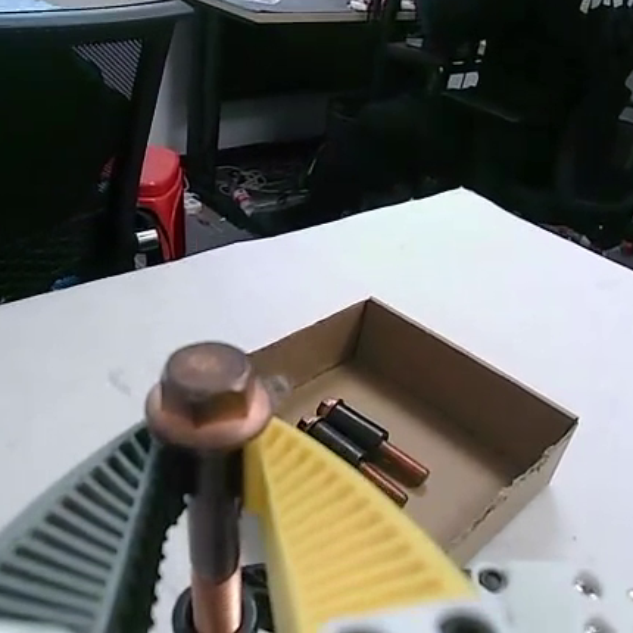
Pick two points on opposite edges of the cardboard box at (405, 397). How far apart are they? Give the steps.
Actual span ≈ 18.8 cm
Opposite edges: (316, 324), (529, 500)
Span in the image = √((529 - 316)² + (500 - 324)²) = 276 px
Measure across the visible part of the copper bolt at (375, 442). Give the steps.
Actual span ≈ 8.8 cm
Opposite edges: (326, 401), (423, 483)
Span in the image = √((423 - 326)² + (483 - 401)²) = 127 px
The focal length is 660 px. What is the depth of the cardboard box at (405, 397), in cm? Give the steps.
Distance = focal length · actual span / span in the image = 660 · 18.8 / 276 = 45.0 cm
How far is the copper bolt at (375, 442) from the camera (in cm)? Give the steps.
Distance = focal length · actual span / span in the image = 660 · 8.8 / 127 = 45.7 cm
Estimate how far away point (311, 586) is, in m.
0.09
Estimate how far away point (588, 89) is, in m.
1.64
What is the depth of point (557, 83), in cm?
167.9
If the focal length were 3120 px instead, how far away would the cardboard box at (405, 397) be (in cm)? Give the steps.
Distance = focal length · actual span / span in the image = 3120 · 18.8 / 276 = 212.5 cm
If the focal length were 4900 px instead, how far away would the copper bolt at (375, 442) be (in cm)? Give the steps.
Distance = focal length · actual span / span in the image = 4900 · 8.8 / 127 = 339.5 cm
